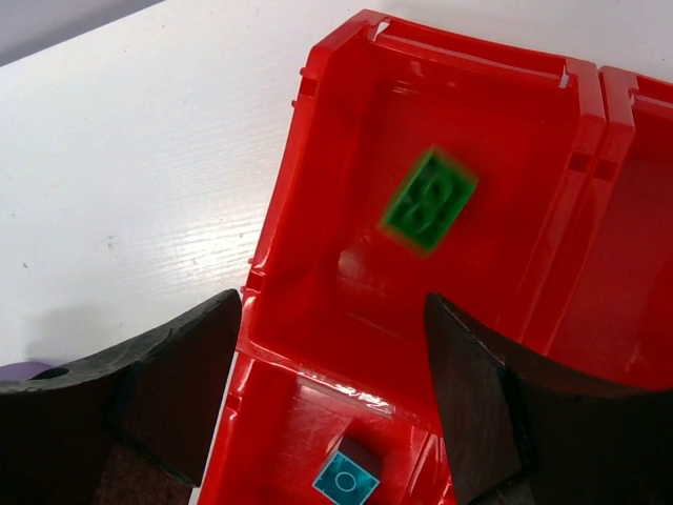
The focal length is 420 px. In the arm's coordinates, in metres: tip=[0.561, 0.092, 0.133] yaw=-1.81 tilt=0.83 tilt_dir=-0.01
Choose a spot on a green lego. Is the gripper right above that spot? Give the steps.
Green lego: pixel (429, 201)
Where the gripper would land: (380, 268)
Gap right in the picture ≈ 0.031 m
Gap up in the picture ≈ 0.039 m
Picture right, in the arm's axes = (cos(yaw), sin(yaw)) = (cos(-1.81), sin(-1.81)) = (-0.237, -0.972)
Picture up, in the arm's axes = (-sin(yaw), cos(yaw)) = (0.972, -0.237)
Move = gap right * picture right + gap up * picture up = 0.031 * (-0.237, -0.972) + 0.039 * (0.972, -0.237) = (0.031, -0.039) m
New position = tip + move = (0.561, 0.092) + (0.031, -0.039) = (0.592, 0.053) m
Distance to move = sqrt(0.031^2 + (-0.039)^2) = 0.050 m
Lined up (within 0.02 m)? 0.050 >= 0.02, so no
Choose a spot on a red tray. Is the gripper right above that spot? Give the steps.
Red tray: pixel (282, 216)
Where the gripper would land: (380, 268)
Gap right in the picture ≈ -0.030 m
Gap up in the picture ≈ 0.031 m
Picture right, in the arm's axes = (cos(yaw), sin(yaw)) = (cos(-1.81), sin(-1.81)) = (-0.237, -0.972)
Picture up, in the arm's axes = (-sin(yaw), cos(yaw)) = (0.972, -0.237)
Move = gap right * picture right + gap up * picture up = -0.030 * (-0.237, -0.972) + 0.031 * (0.972, -0.237) = (0.037, 0.022) m
New position = tip + move = (0.561, 0.092) + (0.037, 0.022) = (0.598, 0.114) m
Distance to move = sqrt(0.037^2 + 0.022^2) = 0.043 m
Lined up (within 0.02 m)? 0.043 >= 0.02, so no
